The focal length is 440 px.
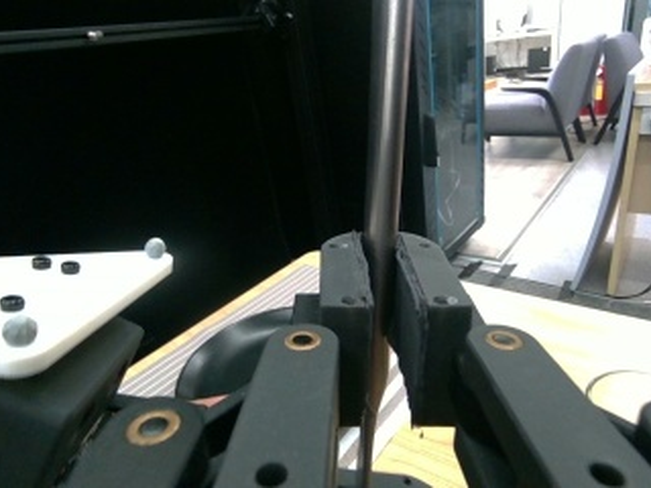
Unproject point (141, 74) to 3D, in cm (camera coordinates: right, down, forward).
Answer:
(-47.9, -44.4, 116.4)

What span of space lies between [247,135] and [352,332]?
4.807 feet

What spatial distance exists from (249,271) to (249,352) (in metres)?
1.086

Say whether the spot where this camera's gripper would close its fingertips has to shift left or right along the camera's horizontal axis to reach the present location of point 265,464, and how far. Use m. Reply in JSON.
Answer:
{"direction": "left", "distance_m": 0.019}

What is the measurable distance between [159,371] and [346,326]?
0.502 m

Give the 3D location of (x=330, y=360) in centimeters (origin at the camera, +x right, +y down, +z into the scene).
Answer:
(0.1, 1.7, 6.5)

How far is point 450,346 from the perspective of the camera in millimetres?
76

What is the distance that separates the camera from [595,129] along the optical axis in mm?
3519

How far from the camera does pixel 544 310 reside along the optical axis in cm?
51.1

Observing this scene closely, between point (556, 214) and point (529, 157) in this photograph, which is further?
point (529, 157)

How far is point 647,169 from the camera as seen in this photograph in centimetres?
134.6

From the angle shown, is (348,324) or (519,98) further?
(519,98)

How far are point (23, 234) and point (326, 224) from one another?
3.226 feet

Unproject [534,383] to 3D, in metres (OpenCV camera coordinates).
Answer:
(0.029, 0.019, 0.059)

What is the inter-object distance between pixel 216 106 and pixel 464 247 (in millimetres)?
1313

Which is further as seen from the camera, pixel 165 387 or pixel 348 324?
pixel 165 387

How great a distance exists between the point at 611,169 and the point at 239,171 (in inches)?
49.28

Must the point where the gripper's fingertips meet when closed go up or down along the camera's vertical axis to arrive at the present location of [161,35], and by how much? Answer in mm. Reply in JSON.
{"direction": "up", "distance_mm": 544}

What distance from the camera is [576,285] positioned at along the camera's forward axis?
5.374 ft

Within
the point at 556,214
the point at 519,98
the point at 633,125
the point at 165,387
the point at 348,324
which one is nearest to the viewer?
the point at 348,324

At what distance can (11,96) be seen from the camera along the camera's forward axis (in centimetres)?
96.2

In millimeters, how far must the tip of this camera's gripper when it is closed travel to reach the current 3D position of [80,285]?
77

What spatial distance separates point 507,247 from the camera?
6.678ft

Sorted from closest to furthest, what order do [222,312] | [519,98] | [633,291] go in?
[222,312], [633,291], [519,98]

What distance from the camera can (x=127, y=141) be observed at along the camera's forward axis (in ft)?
3.824

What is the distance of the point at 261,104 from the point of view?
1.491 m

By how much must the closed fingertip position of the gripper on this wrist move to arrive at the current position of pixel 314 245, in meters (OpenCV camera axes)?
(-0.056, -0.002, 1.671)
